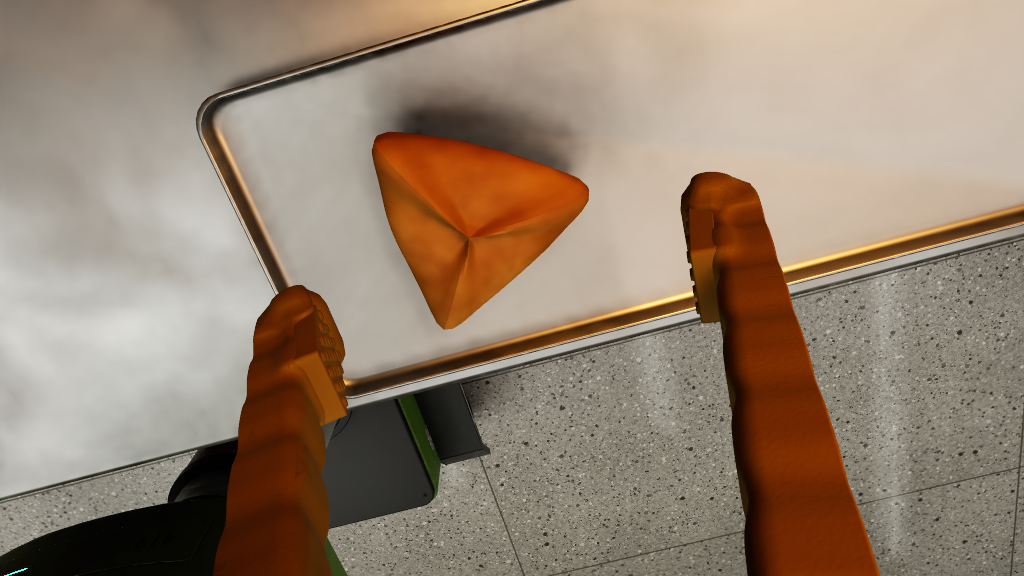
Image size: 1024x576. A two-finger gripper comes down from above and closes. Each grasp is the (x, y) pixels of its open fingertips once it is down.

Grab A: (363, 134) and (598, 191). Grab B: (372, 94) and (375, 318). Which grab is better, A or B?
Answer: A

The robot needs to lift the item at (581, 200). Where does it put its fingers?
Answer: [[430, 102], [502, 305]]

